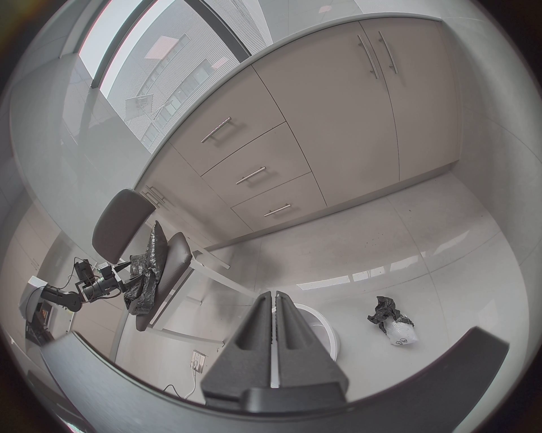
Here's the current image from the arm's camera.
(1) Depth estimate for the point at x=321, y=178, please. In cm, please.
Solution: about 58.4 cm
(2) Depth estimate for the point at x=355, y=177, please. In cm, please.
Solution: about 55.6 cm
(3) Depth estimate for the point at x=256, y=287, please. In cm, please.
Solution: about 74.3 cm
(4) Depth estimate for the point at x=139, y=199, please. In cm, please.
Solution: about 55.6 cm
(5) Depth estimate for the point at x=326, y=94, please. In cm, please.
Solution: about 35.7 cm
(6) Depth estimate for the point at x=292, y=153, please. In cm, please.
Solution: about 52.2 cm
